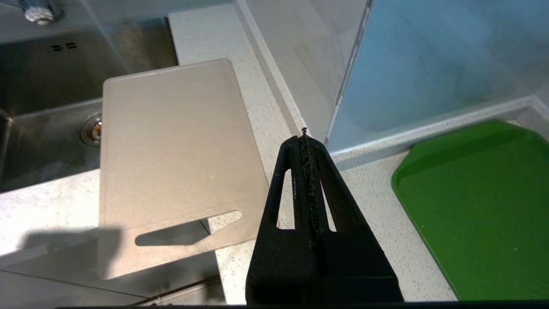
the bright green tray @ x=472, y=174 is the destination; in depth from the camera, the drain goes closer
Pushing the drain to the cutting board @ x=183, y=174 moves it, in depth from the camera, closer
In the frame, the drain relative to the bright green tray @ x=472, y=174 is on the left.
Horizontal move in the image needed to bring the cutting board @ x=183, y=174 to the drain: left.
